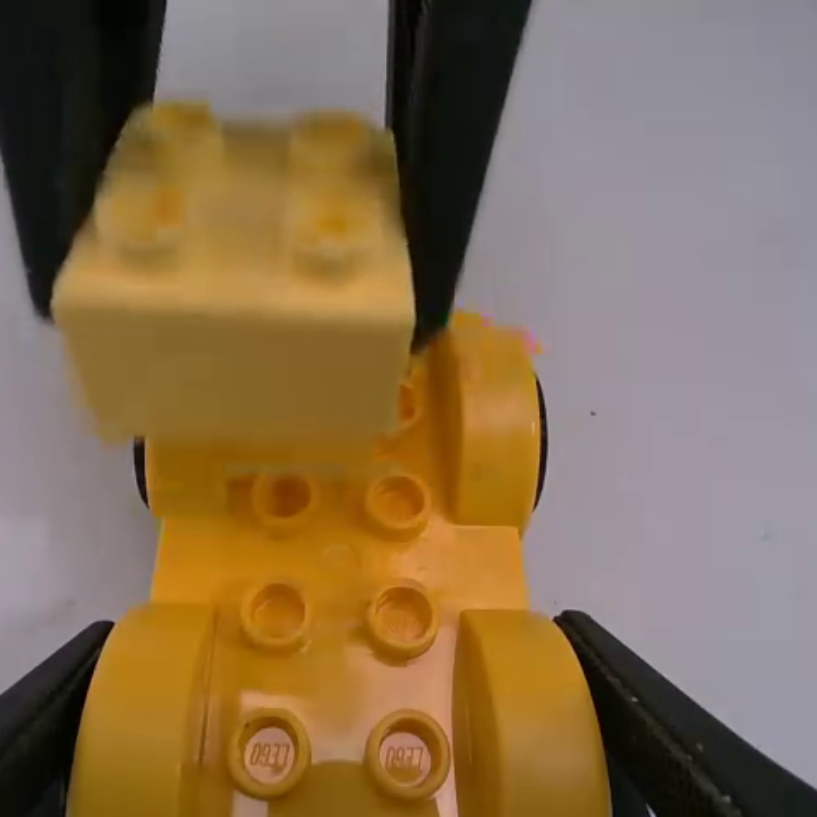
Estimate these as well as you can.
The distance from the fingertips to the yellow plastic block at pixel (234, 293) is 6 cm.
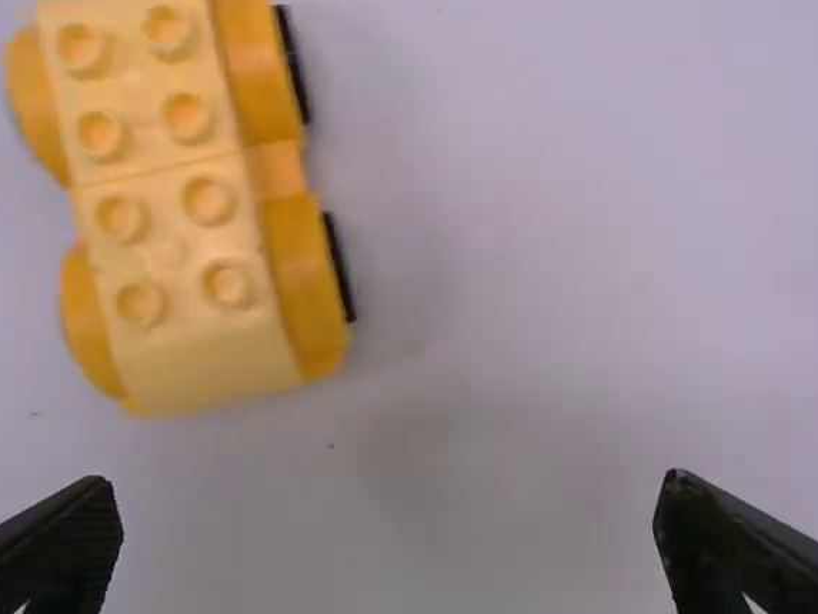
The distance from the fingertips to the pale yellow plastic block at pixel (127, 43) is 10 cm.
